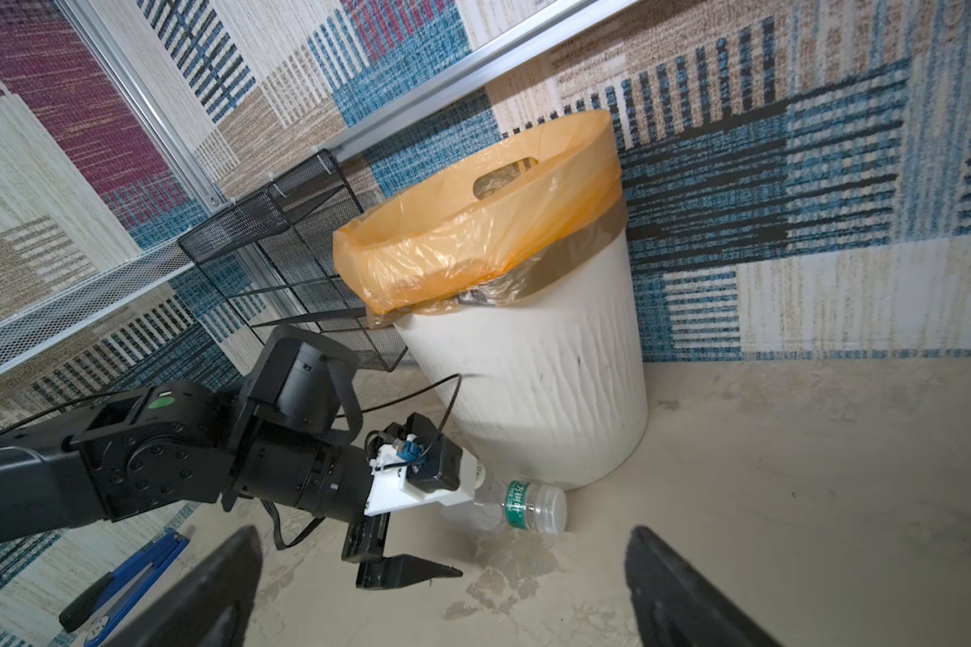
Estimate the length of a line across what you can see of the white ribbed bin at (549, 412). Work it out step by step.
Physical size ≈ 18.8 cm
Edges: (453, 417), (639, 345)
Size in the image = √((639 − 453)² + (417 − 345)²) = 199 px
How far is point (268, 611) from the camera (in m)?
0.445
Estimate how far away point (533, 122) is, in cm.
42.2
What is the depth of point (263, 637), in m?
0.421
